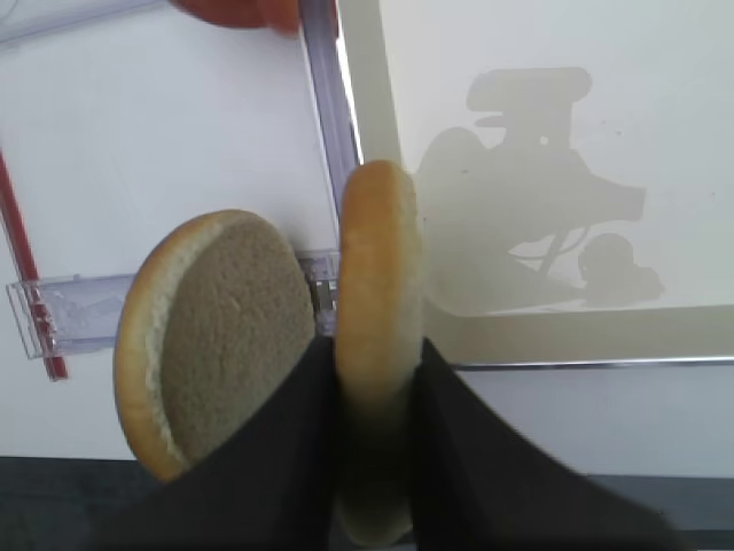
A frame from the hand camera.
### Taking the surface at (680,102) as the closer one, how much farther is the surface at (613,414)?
3.5 cm behind.

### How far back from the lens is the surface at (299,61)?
Approximately 21.5 cm.

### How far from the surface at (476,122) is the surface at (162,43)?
Just about 13.0 cm.

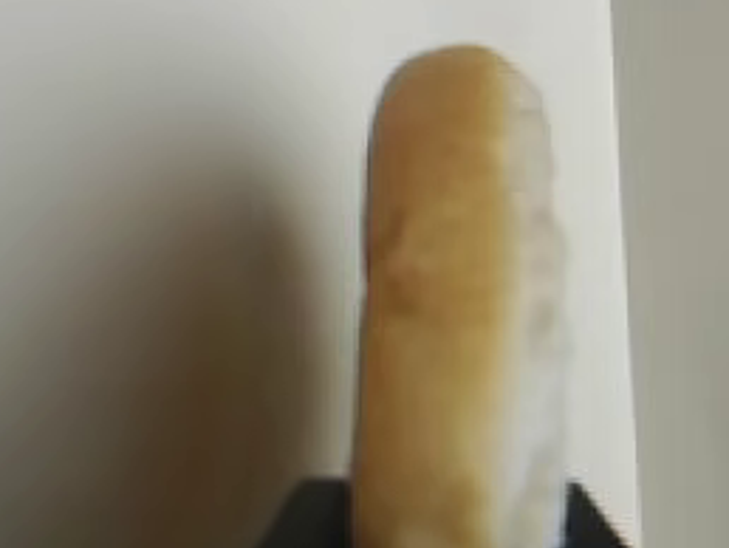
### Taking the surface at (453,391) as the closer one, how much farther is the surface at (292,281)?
9.1 cm behind.

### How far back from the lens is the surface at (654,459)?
Approximately 26.4 cm.

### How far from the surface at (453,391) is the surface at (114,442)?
Just about 8.2 cm.

